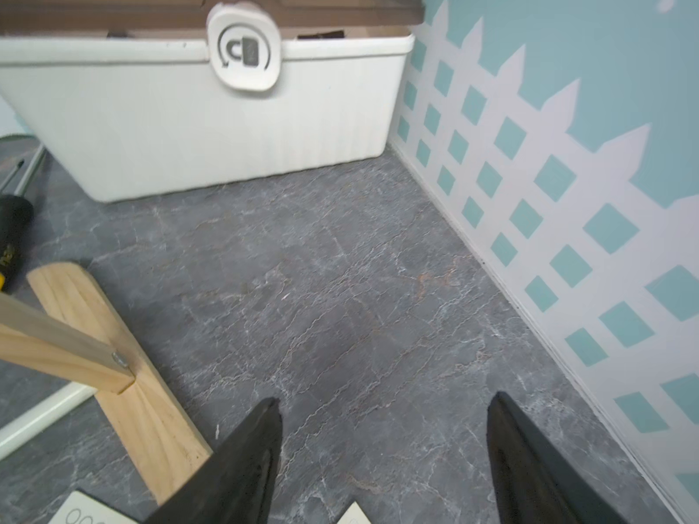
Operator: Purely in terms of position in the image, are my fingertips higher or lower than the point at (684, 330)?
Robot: lower
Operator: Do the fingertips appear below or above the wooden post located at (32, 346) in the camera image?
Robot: below
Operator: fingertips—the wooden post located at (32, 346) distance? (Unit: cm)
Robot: 16.3
